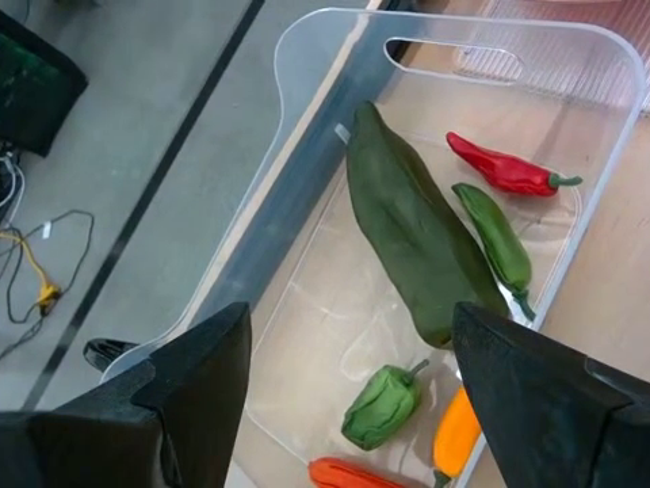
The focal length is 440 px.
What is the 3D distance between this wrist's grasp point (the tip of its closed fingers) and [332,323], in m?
0.121

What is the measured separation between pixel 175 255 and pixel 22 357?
0.907m

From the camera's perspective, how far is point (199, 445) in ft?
0.235

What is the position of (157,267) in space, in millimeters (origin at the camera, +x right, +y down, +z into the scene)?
(-600, 85, 1553)

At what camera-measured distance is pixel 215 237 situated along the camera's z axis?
1.460 m

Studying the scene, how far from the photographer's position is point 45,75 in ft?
6.664

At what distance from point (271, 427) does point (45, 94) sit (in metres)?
2.400

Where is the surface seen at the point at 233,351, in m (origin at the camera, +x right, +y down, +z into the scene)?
(-0.019, 0.022, 0.088)

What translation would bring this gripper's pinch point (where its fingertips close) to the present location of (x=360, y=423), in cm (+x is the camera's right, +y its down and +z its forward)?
(0.8, 5.6, 7.6)

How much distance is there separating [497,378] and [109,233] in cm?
189.1

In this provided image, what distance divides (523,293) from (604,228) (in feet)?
0.145

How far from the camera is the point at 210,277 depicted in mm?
242

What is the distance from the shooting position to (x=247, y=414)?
235 millimetres

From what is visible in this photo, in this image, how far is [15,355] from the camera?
181.4 cm

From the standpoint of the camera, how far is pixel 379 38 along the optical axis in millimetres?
188

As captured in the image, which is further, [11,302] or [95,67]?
[95,67]

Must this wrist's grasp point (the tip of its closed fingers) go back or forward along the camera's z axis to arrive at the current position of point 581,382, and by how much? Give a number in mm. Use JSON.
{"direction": "back", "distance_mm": 43}

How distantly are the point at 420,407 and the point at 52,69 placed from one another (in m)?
2.454

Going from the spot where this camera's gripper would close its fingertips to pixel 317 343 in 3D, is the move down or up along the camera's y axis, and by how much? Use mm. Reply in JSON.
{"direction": "down", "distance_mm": 32}

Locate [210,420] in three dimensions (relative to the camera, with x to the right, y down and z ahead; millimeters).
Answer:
(-20, 31, 76)

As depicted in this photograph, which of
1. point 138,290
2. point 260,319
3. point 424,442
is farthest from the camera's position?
point 138,290

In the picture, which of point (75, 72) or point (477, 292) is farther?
point (75, 72)

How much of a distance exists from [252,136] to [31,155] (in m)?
1.451

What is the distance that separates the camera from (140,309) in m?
1.542

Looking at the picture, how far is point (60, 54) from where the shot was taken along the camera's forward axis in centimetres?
206.5

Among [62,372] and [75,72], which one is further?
[75,72]

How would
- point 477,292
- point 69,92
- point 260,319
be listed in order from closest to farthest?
1. point 477,292
2. point 260,319
3. point 69,92
